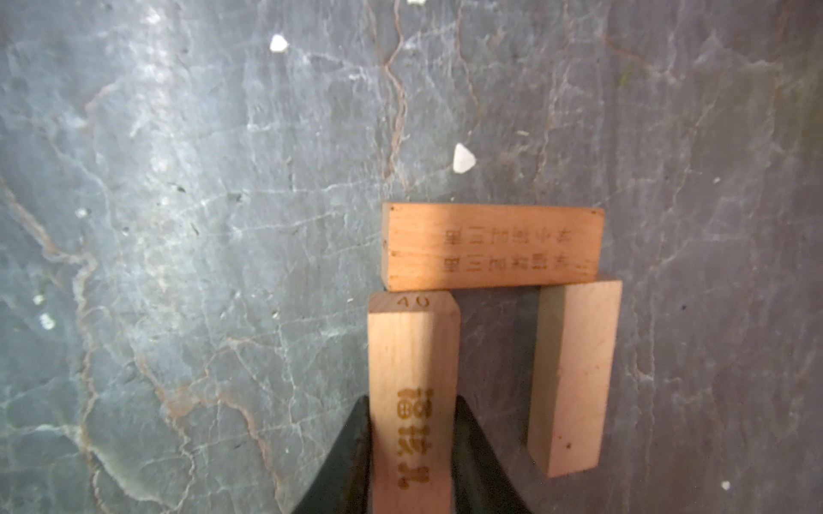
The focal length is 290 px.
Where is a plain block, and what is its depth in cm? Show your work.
Pixel: (571, 378)
Edge pixels: (565, 474), (581, 284)
Apparent size = sqrt((581 - 565)**2 + (474 - 284)**2) = 191 px
Real size ~ 7.4 cm
Distance from the camera = focal length * real size / apparent size = 290 * 7.4 / 191 = 11.2 cm
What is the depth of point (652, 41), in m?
0.111
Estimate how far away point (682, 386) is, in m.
0.147
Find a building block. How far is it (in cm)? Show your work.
Pixel: (411, 351)
Edge pixels: (370, 402), (455, 402)
Apparent size = 455 - 370 = 85 px
Real size ~ 2.4 cm
Distance from the camera = focal length * real size / apparent size = 290 * 2.4 / 85 = 8.2 cm
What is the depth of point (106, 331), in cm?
8.3
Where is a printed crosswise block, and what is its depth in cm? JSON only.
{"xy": [490, 245], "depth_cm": 9.3}
